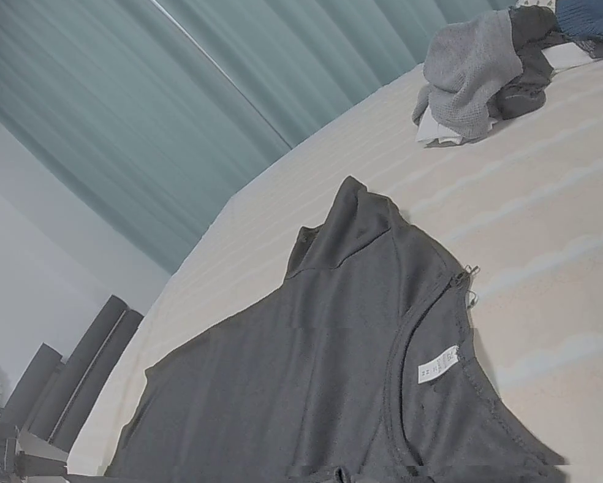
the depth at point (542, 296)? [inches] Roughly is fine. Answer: 6 inches.
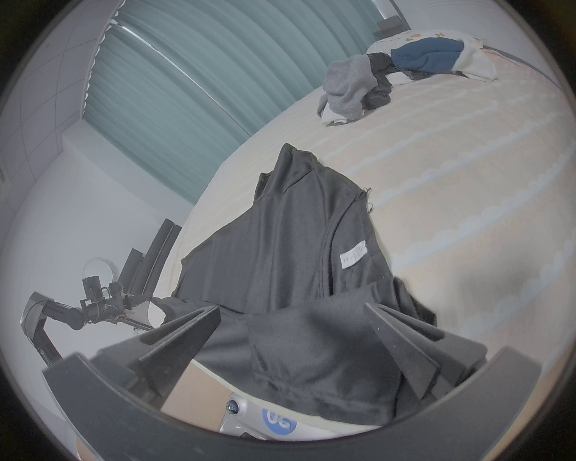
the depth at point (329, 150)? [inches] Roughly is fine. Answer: 11 inches.
